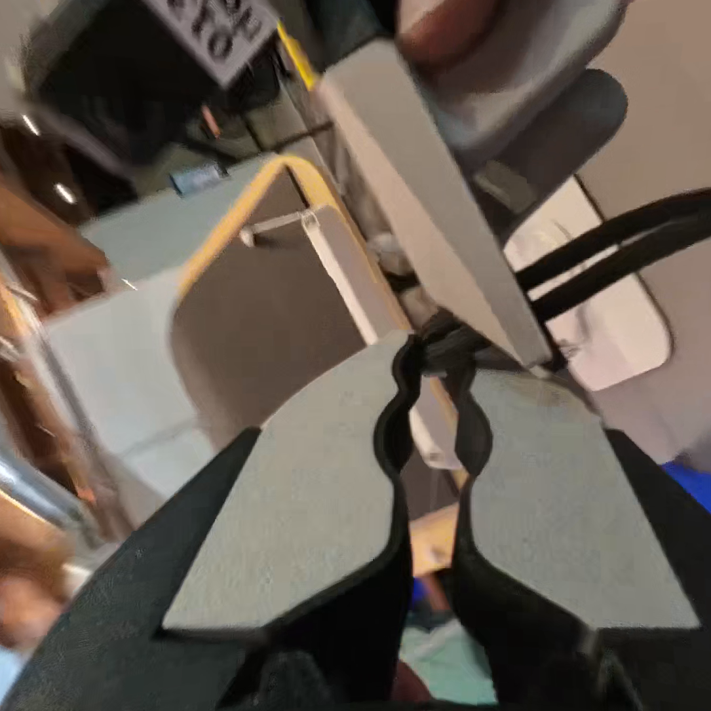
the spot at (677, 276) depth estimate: 301 mm.
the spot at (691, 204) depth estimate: 94 mm.
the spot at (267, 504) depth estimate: 81 mm.
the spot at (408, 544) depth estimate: 79 mm.
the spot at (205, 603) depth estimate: 67 mm.
